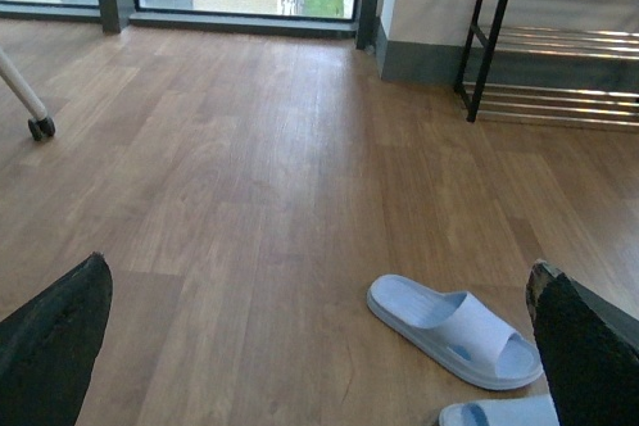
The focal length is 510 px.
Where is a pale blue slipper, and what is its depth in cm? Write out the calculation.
Pixel: (451, 325)
Opposite edges: (435, 358), (477, 300)
Size in pixels = √((477 - 435)² + (358 - 300)²) = 72 px
Physical size ≈ 9.4 cm
Distance from the camera = focal length · physical size / size in pixels = 510 · 9.4 / 72 = 66.6 cm
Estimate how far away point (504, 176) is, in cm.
100.2
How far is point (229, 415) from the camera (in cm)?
58.3
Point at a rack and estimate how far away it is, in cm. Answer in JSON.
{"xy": [619, 109], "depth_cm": 128.7}
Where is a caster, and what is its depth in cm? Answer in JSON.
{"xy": [42, 128], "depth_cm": 109.8}
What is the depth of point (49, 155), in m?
1.039
